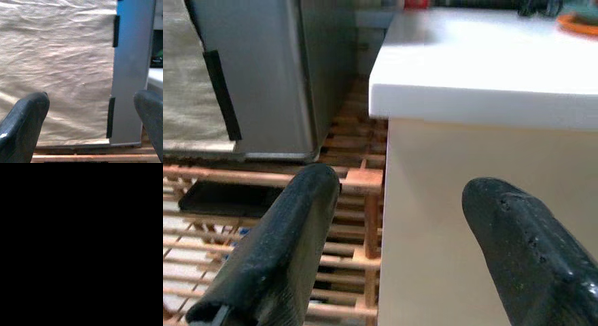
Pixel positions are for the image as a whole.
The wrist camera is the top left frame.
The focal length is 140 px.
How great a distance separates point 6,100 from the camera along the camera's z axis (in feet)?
1.219

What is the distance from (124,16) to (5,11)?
278 mm

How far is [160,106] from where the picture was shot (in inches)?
2.84

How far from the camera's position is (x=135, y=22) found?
1.085ft

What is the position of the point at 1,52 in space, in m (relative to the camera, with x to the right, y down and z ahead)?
(-0.196, -0.072, 0.336)

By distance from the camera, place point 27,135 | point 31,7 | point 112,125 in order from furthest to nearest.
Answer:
1. point 112,125
2. point 31,7
3. point 27,135

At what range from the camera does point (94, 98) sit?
37.4cm

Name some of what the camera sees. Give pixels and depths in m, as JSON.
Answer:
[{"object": "cloth", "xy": [50, 68], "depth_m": 0.346}]

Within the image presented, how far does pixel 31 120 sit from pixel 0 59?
33.0cm

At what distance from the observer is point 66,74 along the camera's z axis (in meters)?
0.351

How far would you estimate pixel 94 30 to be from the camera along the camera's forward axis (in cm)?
32.5

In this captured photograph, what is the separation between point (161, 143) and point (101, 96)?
0.302 meters

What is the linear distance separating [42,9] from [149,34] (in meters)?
0.267

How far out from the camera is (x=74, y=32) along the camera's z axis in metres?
0.325

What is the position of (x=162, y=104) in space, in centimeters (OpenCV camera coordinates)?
(4.2, 1.2, 7.2)

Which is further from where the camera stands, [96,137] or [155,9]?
[96,137]

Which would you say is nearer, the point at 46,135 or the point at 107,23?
the point at 107,23

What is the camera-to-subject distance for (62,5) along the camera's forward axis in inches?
12.30
